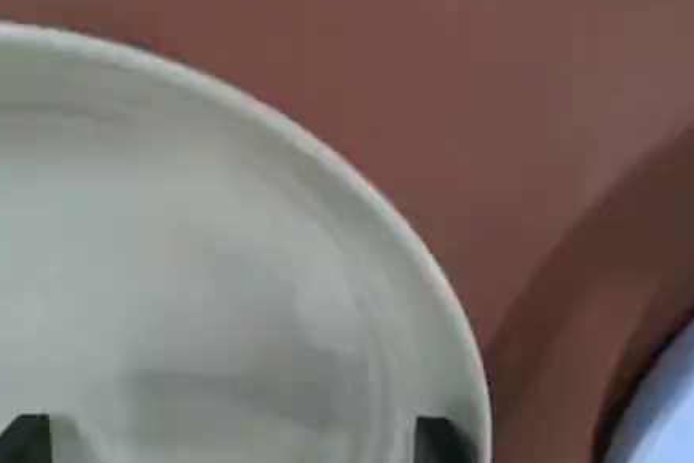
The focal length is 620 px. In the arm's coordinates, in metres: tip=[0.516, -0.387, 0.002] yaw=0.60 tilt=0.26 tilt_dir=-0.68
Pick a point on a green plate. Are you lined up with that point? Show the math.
Green plate: at (75, 280)
Where the gripper would land: (236, 425)
Error right in the picture ≈ -0.035 m
Error up in the picture ≈ 0.042 m
Picture right, in the arm's axes = (cos(yaw), sin(yaw)) = (cos(0.60), sin(0.60)) = (0.825, 0.565)
Picture up, in the arm's axes = (-sin(yaw), cos(yaw)) = (-0.565, 0.825)
Move = error right × picture right + error up × picture up = -0.035 × (0.825, 0.565) + 0.042 × (-0.565, 0.825) = (-0.053, 0.015) m
New position = tip + move = (0.516, -0.387) + (-0.053, 0.015) = (0.463, -0.372) m
Distance to move = √((-0.053)² + 0.015²) = 0.055 m
Lined up (within 0.02 m)? 0.055 ≥ 0.02, so no
